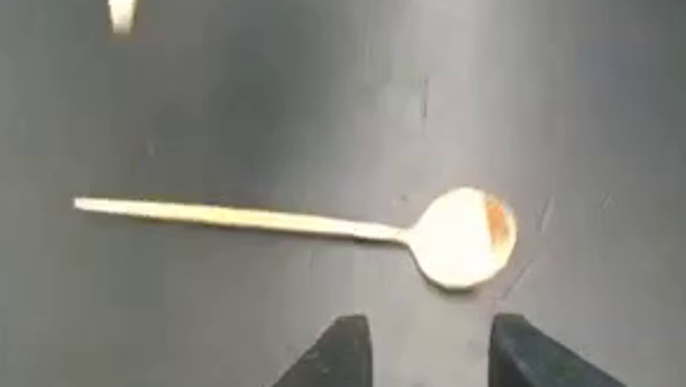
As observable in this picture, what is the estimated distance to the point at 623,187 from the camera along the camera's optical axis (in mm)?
329

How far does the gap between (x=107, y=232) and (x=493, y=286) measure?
0.158 metres

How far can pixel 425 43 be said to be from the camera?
1.145 ft

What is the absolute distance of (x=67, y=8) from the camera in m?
0.347

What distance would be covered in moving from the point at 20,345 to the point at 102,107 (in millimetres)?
104

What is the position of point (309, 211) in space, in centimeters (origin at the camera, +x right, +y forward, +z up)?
(-1.4, 31.9, -0.8)

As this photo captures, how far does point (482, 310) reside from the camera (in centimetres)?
30.8

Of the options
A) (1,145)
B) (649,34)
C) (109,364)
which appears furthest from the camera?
(649,34)

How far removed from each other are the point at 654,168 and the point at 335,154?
0.139 meters

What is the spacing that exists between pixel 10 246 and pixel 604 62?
26.8 cm

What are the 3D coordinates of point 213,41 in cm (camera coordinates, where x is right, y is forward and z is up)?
(-5.7, 34.5, 6.7)

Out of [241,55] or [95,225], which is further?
[241,55]

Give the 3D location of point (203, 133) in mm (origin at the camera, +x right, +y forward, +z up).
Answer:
(-59, 329, 25)

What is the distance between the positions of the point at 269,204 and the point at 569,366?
240 mm

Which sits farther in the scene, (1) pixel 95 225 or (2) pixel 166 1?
(2) pixel 166 1

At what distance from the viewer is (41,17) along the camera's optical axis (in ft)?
1.131

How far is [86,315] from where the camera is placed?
0.983 feet

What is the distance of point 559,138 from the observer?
0.336 meters

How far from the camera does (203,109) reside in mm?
333

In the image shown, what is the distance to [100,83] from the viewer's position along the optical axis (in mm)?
335

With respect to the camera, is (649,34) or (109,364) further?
(649,34)

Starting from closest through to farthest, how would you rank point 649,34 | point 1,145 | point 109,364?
point 109,364 → point 1,145 → point 649,34

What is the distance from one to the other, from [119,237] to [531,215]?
170 millimetres
